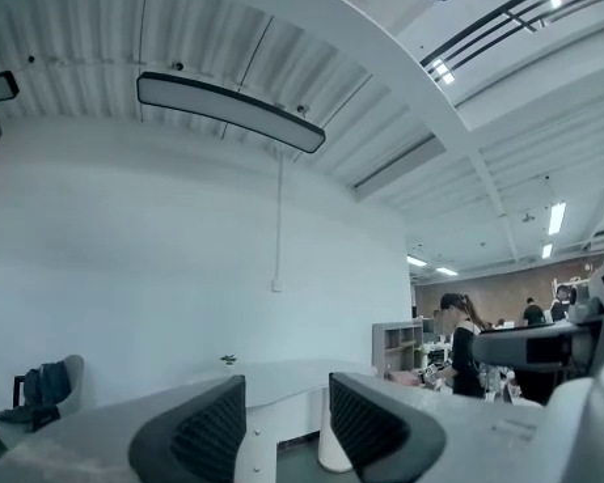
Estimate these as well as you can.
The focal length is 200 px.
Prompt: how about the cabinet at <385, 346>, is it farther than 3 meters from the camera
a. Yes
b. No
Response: b.

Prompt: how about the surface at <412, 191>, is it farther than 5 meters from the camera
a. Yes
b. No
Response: b.

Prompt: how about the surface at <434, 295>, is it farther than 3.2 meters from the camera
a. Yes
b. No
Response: a.

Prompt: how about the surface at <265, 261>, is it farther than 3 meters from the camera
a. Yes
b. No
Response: b.

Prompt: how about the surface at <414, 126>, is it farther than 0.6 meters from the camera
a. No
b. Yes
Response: b.

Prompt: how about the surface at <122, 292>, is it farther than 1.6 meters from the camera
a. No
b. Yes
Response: a.

